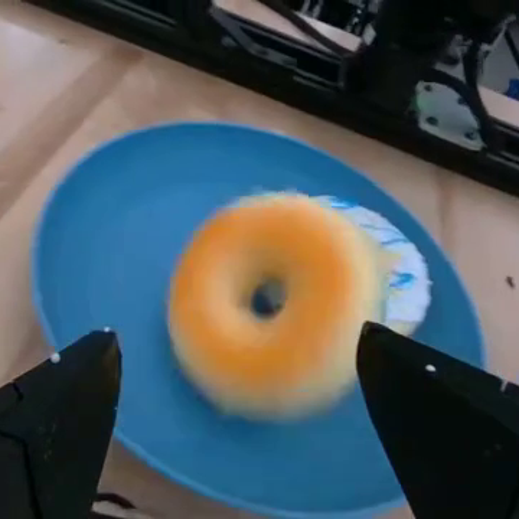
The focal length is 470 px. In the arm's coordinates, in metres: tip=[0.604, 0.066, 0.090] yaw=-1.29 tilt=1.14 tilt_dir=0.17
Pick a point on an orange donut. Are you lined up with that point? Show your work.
Orange donut: at (268, 306)
Going straight down, the gripper lands at: (180, 447)
Error right in the image ≈ 0.025 m
Error up in the image ≈ 0.044 m
Image right, in the arm's axes = (cos(yaw), sin(yaw)) = (cos(-1.29), sin(-1.29)) = (0.277, -0.961)
Image up, in the arm's axes = (-sin(yaw), cos(yaw)) = (0.961, 0.277)
Move = error right × image right + error up × image up = 0.025 × (0.277, -0.961) + 0.044 × (0.961, 0.277) = (0.049, -0.012) m
New position = tip + move = (0.604, 0.066) + (0.049, -0.012) = (0.653, 0.054) m
Distance to move = √(0.049² + (-0.012)²) = 0.050 m
Lined up (within 0.02 m)? 0.050 ≥ 0.02, so no
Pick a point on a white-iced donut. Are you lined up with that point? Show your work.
White-iced donut: at (398, 274)
Going straight down, the gripper lands at: (180, 447)
Error right in the image ≈ 0.082 m
Error up in the image ≈ 0.067 m
Image right, in the arm's axes = (cos(yaw), sin(yaw)) = (cos(-1.29), sin(-1.29)) = (0.277, -0.961)
Image up, in the arm's axes = (-sin(yaw), cos(yaw)) = (0.961, 0.277)
Move = error right × image right + error up × image up = 0.082 × (0.277, -0.961) + 0.067 × (0.961, 0.277) = (0.087, -0.060) m
New position = tip + move = (0.604, 0.066) + (0.087, -0.060) = (0.691, 0.006) m
Distance to move = √(0.087² + (-0.060)²) = 0.106 m
Lined up (within 0.02 m)? 0.106 ≥ 0.02, so no
